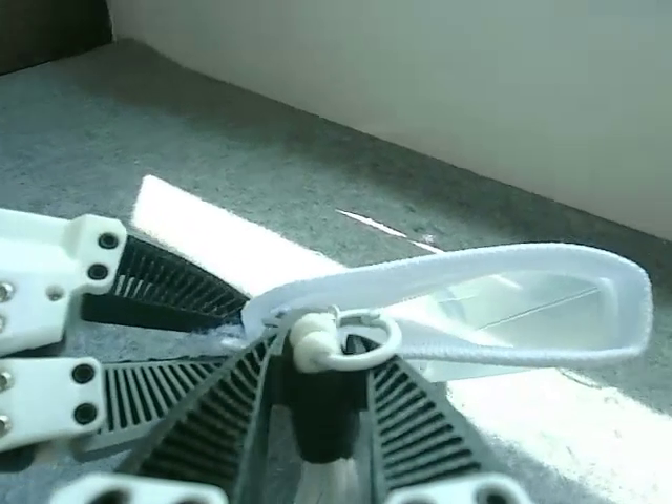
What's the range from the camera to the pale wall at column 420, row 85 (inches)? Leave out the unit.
21.1

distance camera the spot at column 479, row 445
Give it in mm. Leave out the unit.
86

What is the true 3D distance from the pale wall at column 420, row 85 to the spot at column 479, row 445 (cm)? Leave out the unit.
50.5

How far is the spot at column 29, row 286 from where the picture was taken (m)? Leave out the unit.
0.126

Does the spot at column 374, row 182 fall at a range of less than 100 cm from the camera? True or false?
True

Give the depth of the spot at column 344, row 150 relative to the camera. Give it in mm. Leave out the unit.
567

